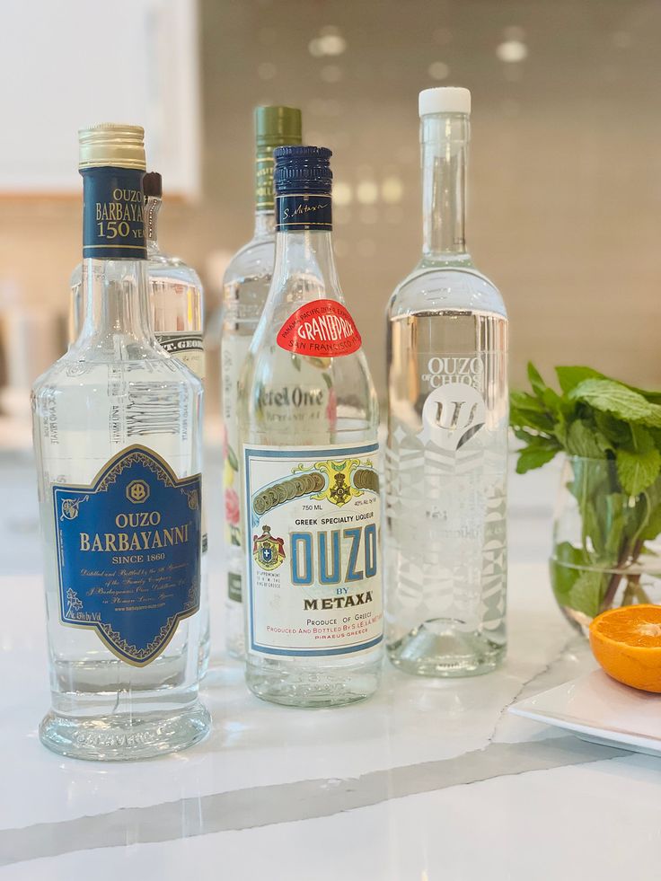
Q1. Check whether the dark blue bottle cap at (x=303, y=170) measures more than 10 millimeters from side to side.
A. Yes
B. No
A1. A

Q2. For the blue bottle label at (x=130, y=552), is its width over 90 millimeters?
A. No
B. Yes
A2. A

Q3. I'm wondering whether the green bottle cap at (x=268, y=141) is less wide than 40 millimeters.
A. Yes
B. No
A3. A

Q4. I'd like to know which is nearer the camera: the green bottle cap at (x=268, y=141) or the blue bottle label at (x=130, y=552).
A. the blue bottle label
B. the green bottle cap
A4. A

